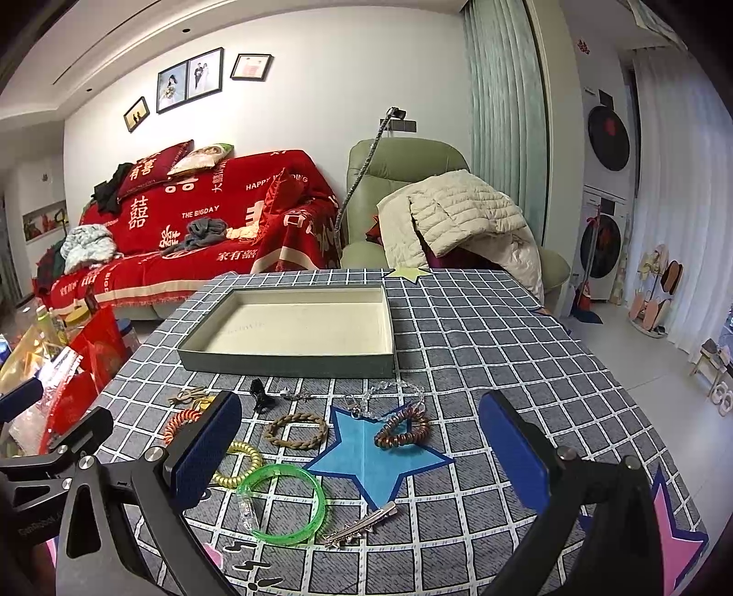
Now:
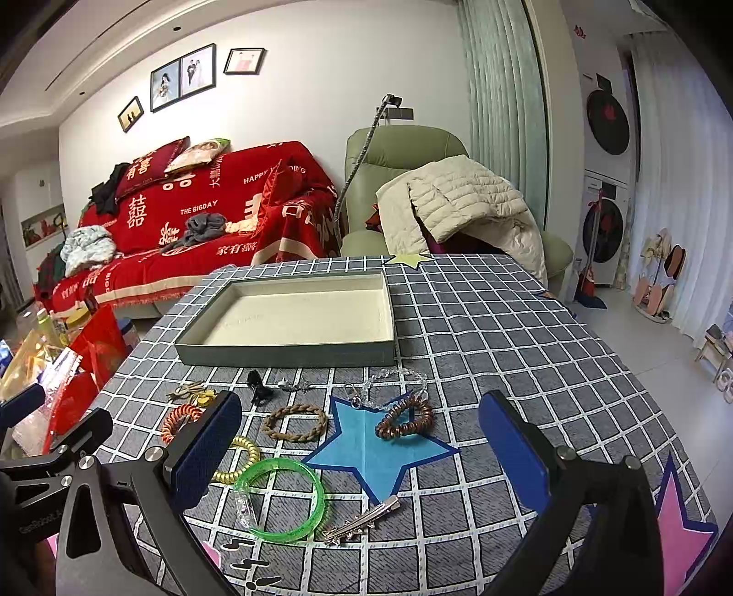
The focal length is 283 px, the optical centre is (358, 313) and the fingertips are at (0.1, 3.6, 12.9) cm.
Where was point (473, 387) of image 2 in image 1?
[468, 400]
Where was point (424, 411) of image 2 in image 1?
[421, 422]
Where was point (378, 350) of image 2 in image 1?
[377, 363]
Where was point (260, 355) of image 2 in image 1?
[262, 363]
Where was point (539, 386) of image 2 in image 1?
[532, 400]
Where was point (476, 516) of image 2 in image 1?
[470, 522]
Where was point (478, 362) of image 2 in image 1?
[474, 377]
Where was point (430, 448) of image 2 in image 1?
[426, 458]
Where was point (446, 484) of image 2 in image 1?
[441, 492]
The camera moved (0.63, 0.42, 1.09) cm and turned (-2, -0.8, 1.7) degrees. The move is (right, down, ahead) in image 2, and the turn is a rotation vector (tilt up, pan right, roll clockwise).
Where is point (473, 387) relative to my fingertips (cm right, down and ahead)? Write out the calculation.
In image 1: (468, 400)
Lens distortion: small
Corrected for the turn = (468, 400) rotated by (2, 0.8, -1.7) degrees = (474, 386)
Parallax in x = 474 - 473 = 1 px, too small to triangulate
Depth by eye: about 27.8 cm
Right of the camera: about 12.3 cm
Down from the camera: about 7.9 cm
From the fingertips = (right, down, depth) - fingertips = (12.3, 7.9, 27.8) - (0.1, 3.6, 12.9) = (12.2, 4.3, 14.9) cm
Between the fingers? no
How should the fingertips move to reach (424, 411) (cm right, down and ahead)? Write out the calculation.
In image 1: (421, 422)
Lens distortion: small
Corrected for the turn = (421, 422) rotated by (2, 0.8, -1.7) degrees = (427, 409)
Parallax in x = 427 - 424 = 3 px, too small to triangulate
Depth by eye: about 25.1 cm
Right of the camera: about 6.2 cm
Down from the camera: about 9.2 cm
From the fingertips = (right, down, depth) - fingertips = (6.2, 9.2, 25.1) - (0.1, 3.6, 12.9) = (6.1, 5.6, 12.2) cm
Between the fingers? no
